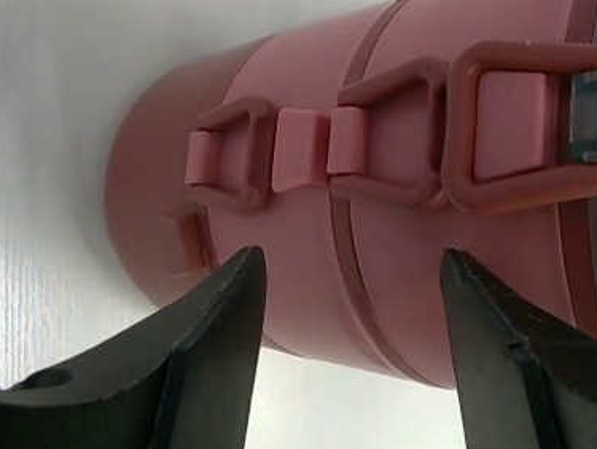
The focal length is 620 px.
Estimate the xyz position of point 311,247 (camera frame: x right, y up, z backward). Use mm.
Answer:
(4, -7, -193)

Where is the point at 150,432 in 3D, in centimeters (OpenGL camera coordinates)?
(-1.6, -2.3, -7.2)

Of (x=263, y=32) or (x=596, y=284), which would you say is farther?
(x=263, y=32)

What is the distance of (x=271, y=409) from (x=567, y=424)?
1.078 ft

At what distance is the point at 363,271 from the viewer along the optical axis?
0.179 metres

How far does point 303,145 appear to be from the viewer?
0.180 m

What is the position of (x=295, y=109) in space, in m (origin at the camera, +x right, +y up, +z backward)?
(-0.001, 0.034, -0.183)

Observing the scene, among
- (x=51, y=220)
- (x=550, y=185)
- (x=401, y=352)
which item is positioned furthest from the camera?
(x=51, y=220)

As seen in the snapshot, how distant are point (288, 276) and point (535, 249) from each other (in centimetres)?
9.1

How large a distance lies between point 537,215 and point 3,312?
0.235 metres

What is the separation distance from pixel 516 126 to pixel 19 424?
11.2cm

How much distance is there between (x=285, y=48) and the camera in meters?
0.222

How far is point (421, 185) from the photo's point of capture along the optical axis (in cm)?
15.1

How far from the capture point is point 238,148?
0.694 feet

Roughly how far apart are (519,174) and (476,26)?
4.9cm

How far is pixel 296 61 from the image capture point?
0.686 ft

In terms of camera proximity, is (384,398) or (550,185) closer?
(550,185)

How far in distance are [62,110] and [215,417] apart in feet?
0.754

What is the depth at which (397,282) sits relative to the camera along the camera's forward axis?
17.1cm

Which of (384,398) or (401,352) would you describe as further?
(384,398)

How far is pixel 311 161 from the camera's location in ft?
0.587

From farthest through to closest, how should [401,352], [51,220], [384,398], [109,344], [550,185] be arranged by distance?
[384,398] → [51,220] → [401,352] → [550,185] → [109,344]

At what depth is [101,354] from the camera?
0.089 metres
